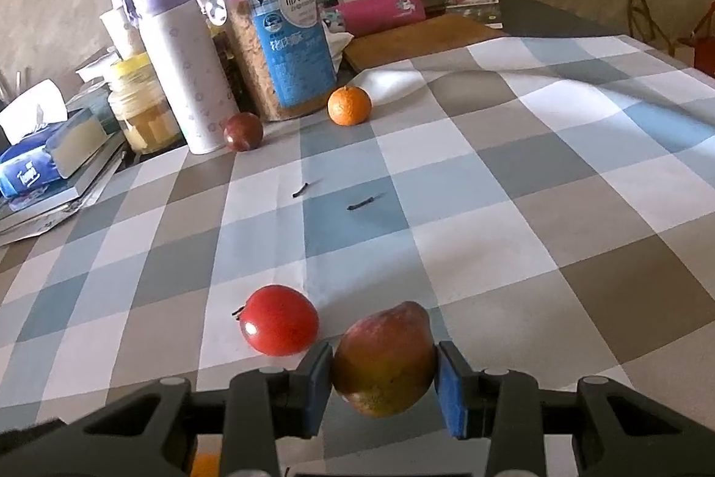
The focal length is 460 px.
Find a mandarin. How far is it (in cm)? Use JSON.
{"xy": [350, 106], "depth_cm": 38.4}
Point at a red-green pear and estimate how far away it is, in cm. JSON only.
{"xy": [383, 359], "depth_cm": 12.7}
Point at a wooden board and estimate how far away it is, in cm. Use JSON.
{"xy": [415, 38], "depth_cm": 51.6}
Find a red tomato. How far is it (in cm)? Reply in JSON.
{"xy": [279, 320], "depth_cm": 20.1}
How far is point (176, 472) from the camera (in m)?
0.054
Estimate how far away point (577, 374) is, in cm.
17.2
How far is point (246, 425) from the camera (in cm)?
7.0
